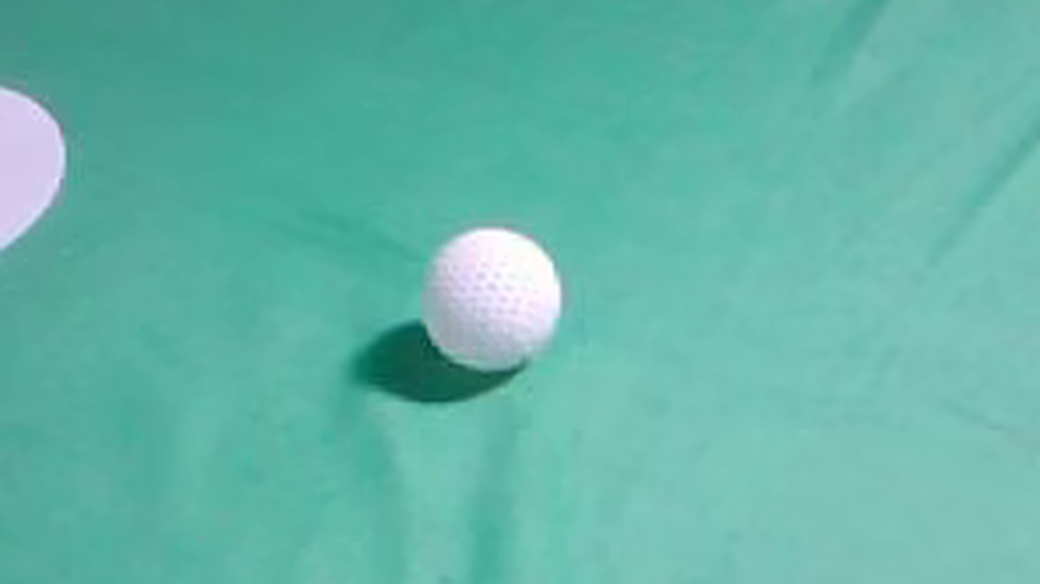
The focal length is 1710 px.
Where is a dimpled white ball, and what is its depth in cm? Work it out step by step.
Position in the image: (491, 285)
Endpoints: (493, 229), (493, 368)
Apparent size = 368 - 229 = 139 px
Actual size ≈ 4.0 cm
Distance from the camera = focal length · actual size / apparent size = 1710 · 4.0 / 139 = 49.2 cm
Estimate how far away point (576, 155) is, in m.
0.571
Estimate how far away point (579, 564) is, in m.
0.436
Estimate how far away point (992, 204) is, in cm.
49.8
